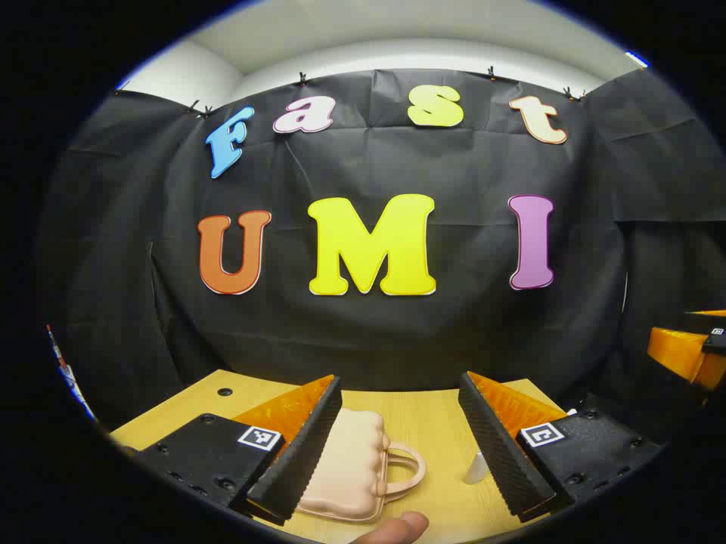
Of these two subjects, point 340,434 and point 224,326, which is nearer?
point 340,434

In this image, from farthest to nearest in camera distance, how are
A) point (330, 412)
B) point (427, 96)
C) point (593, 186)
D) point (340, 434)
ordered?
point (427, 96), point (593, 186), point (340, 434), point (330, 412)

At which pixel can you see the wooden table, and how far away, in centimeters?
[424,423], 44.8 centimeters

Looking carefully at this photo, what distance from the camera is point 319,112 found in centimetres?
64.6

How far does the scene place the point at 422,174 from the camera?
1.941 ft

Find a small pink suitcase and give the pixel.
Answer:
[348,468]

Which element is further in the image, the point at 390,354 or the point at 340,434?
the point at 390,354

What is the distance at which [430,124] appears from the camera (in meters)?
0.585

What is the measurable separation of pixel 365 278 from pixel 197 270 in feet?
1.981

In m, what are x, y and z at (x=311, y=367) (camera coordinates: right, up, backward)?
(-0.159, -0.313, -0.643)

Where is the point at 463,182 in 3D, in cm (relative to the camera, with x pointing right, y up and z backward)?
(26.7, 28.3, -57.3)

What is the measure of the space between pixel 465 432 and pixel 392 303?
40.9 centimetres

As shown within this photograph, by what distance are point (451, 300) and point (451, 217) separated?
0.809ft

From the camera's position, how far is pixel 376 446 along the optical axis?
0.267m

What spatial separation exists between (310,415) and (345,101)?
92.4cm

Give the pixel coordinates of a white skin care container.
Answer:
(476,468)

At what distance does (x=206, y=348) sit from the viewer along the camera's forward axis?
0.706 m

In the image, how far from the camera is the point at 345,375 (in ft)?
2.074

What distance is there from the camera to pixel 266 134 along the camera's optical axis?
2.222ft

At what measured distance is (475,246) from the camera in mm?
566
